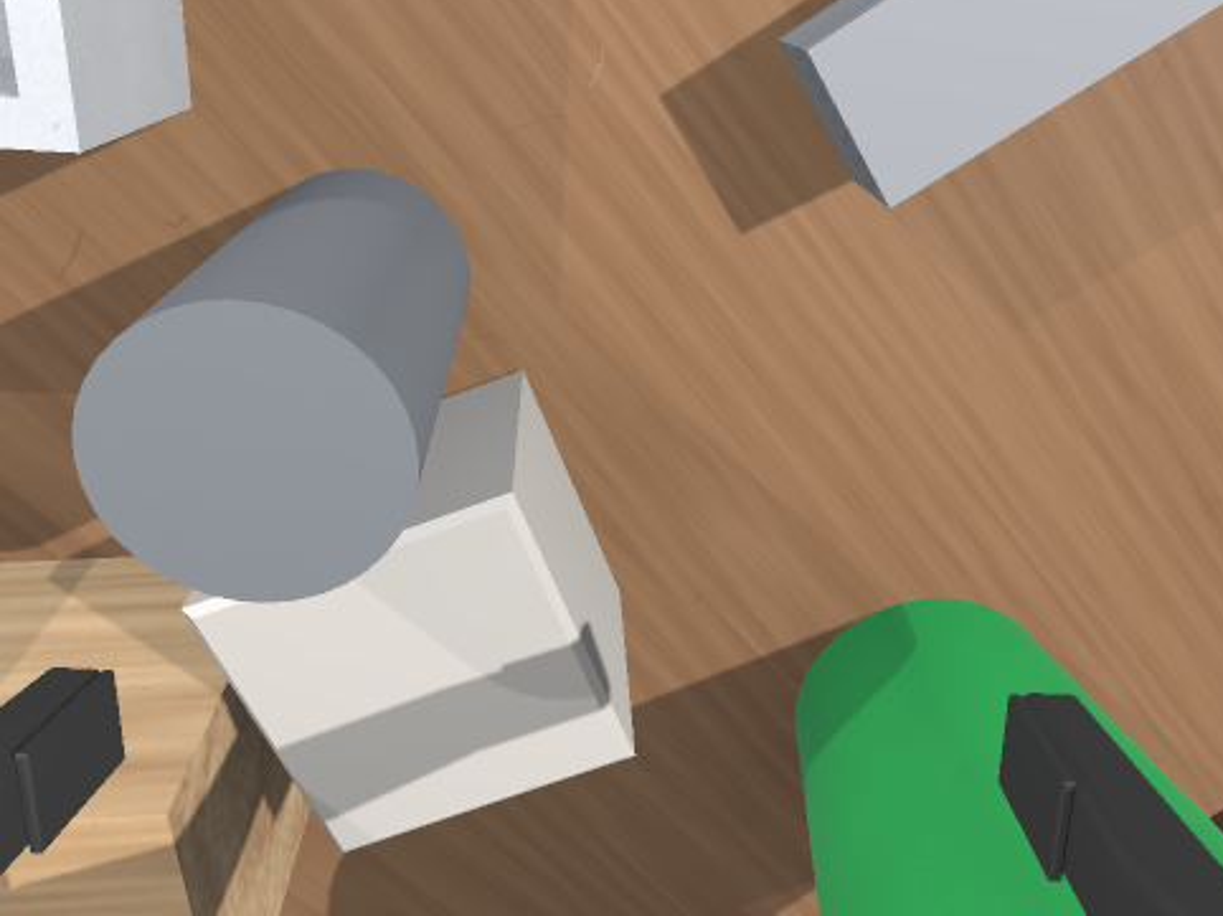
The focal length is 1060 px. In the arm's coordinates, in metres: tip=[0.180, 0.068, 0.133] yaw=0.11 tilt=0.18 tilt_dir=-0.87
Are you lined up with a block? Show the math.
Block: pixel (445, 640)
Going straight down, the gripper lands at: (559, 402)
Error right in the image ≈ -0.016 m
Error up in the image ≈ -0.015 m
Image right, in the arm's axes = (cos(yaw), sin(yaw)) = (cos(0.11), sin(0.11)) = (0.994, 0.110)
Image up, in the arm's axes = (-sin(yaw), cos(yaw)) = (-0.110, 0.994)
Move = error right × image right + error up × image up = -0.016 × (0.994, 0.110) + (-0.015) × (-0.110, 0.994) = (-0.014, -0.017) m
Goal = tip + move = (0.180, 0.068) + (-0.014, -0.017) = (0.166, 0.051) m
Distance to move = √((-0.014)² + (-0.017)²) = 0.022 m
Lined up (within 0.02 m)? 0.022 ≥ 0.02, so no
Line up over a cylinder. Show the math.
Cylinder: pixel (280, 394)
Going straight down, the gripper lands at: (559, 402)
Error right in the image ≈ -0.028 m
Error up in the image ≈ 0.031 m
Image right, in the arm's axes = (cos(yaw), sin(yaw)) = (cos(0.11), sin(0.11)) = (0.994, 0.110)
Image up, in the arm's axes = (-sin(yaw), cos(yaw)) = (-0.110, 0.994)
Move = error right × image right + error up × image up = -0.028 × (0.994, 0.110) + 0.031 × (-0.110, 0.994) = (-0.031, 0.028) m
Goal = tip + move = (0.180, 0.068) + (-0.031, 0.028) = (0.149, 0.096) m
Distance to move = √((-0.031)² + 0.028²) = 0.042 m
Already lined up (within 0.02 m)? 0.042 ≥ 0.02, so no
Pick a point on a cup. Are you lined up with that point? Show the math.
Cup: pixel (935, 770)
Going straight down, the gripper lands at: (559, 402)
Error right in the image ≈ 0.059 m
Error up in the image ≈ -0.043 m
Image right, in the arm's axes = (cos(yaw), sin(yaw)) = (cos(0.11), sin(0.11)) = (0.994, 0.110)
Image up, in the arm's axes = (-sin(yaw), cos(yaw)) = (-0.110, 0.994)
Move = error right × image right + error up × image up = 0.059 × (0.994, 0.110) + (-0.043) × (-0.110, 0.994) = (0.063, -0.036) m
Goal = tip + move = (0.180, 0.068) + (0.063, -0.036) = (0.243, 0.032) m
Distance to move = √(0.063² + (-0.036)²) = 0.073 m
Lined up (within 0.02 m)? 0.073 ≥ 0.02, so no
